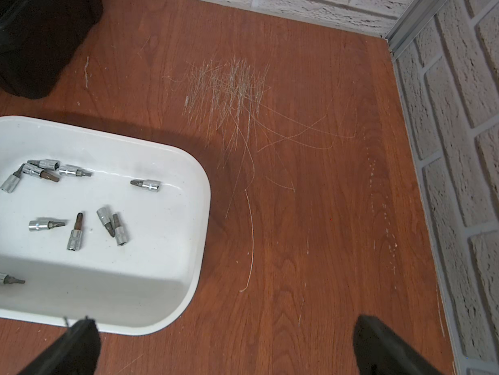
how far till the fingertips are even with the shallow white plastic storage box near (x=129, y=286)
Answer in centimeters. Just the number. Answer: 14.7
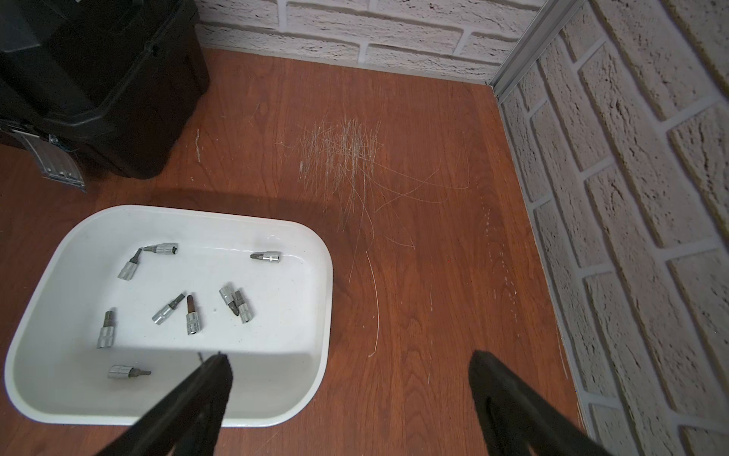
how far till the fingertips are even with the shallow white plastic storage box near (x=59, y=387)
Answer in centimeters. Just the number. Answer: 7.0
